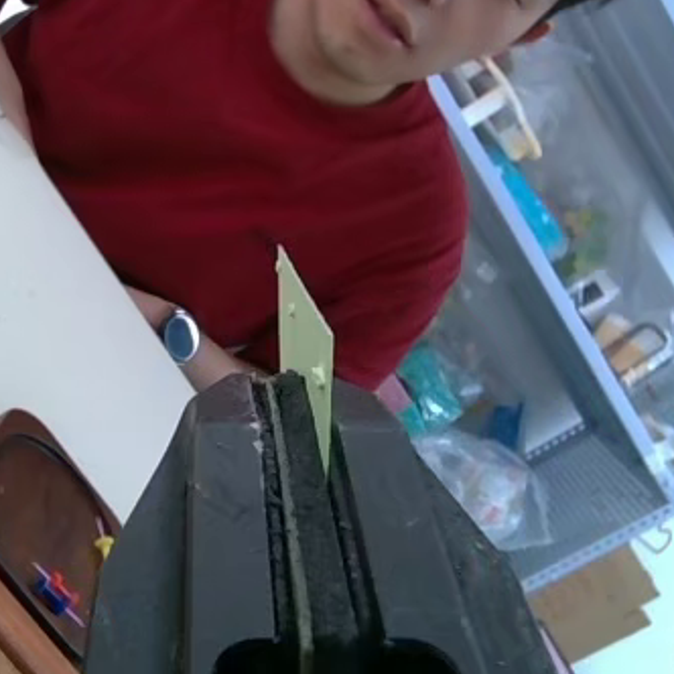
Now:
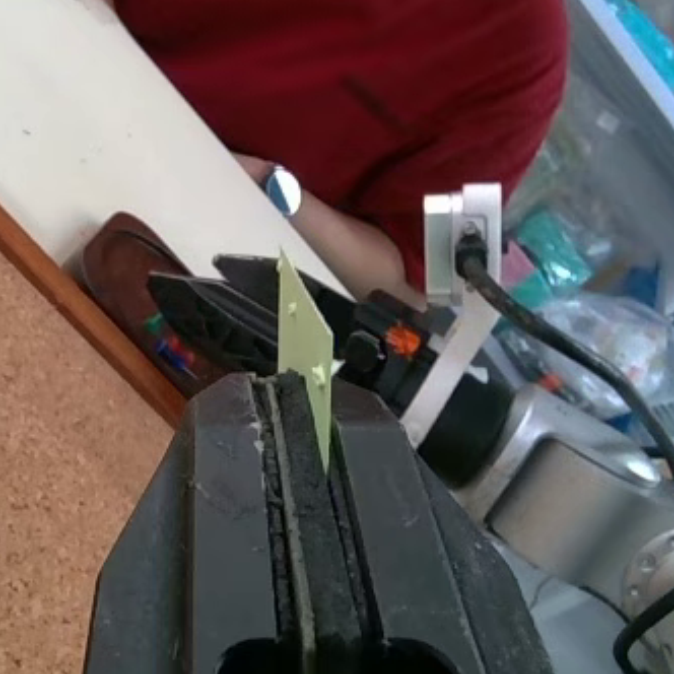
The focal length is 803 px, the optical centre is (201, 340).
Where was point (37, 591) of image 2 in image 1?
out of view
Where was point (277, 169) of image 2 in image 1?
[178, 312]
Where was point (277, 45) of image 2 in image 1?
[189, 189]
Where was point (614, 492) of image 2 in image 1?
out of view
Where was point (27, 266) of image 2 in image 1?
out of view
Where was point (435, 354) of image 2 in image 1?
hidden
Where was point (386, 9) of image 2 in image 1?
[300, 170]
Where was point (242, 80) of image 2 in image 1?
[151, 218]
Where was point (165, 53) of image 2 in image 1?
[75, 180]
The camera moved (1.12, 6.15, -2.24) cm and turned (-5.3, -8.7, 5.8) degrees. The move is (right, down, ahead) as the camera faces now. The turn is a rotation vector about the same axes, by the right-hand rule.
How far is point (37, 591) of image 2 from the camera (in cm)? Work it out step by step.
In image 1: out of view, so can't triangulate
Depth by eye ~ 19.2 cm
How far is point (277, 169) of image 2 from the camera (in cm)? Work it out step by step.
In image 1: (178, 312)
Lens distortion: small
Corrected for the turn = (178, 312) rotated by (5.3, 8.7, -5.8) degrees = (294, 233)
Shift in y = 233 - 169 = 64 px
Pixels from centre = 233 - 340 = -107 px
Depth = (focal length * move down - pixels from centre * move ahead) / shift = (803 * 6.15 - (-107) * (-2.24)) / 64 = (4938.45 - 239.68) / 64 = 4698.77 / 64 = 73.4 cm
